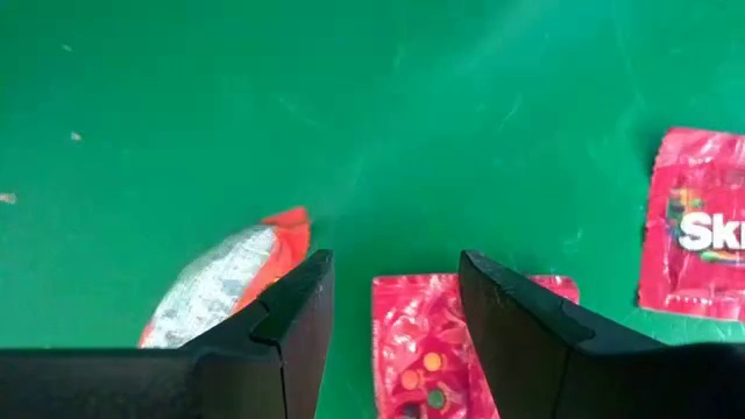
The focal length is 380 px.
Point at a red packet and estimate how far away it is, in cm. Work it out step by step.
Pixel: (692, 284)
Opposite edges: (690, 315), (709, 132)
Apparent span = √((709 − 690)² + (315 − 132)²) = 184 px
True span ≈ 7.3 cm
Distance from the camera = focal length × true span ÷ apparent span = 380 × 7.3 ÷ 184 = 15.1 cm
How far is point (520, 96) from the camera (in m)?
0.158
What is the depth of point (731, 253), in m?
0.146
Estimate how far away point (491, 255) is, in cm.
15.0
